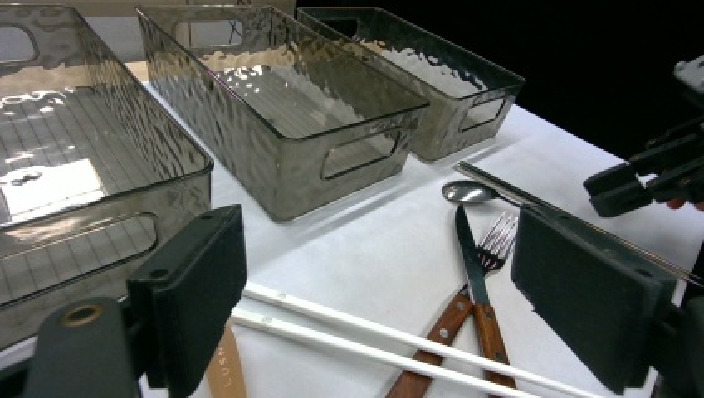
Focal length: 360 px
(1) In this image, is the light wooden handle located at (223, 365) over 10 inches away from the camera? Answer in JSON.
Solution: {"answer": false}
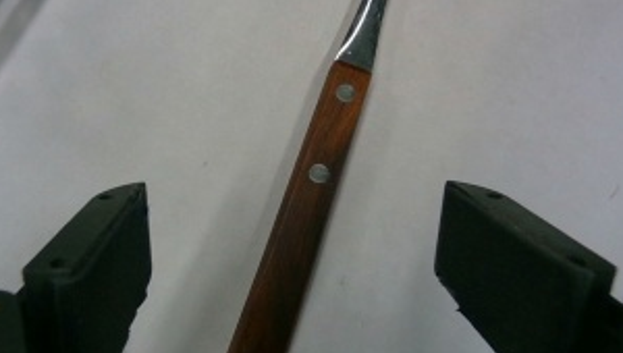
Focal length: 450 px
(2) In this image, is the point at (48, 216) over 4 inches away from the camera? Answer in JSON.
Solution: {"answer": true}
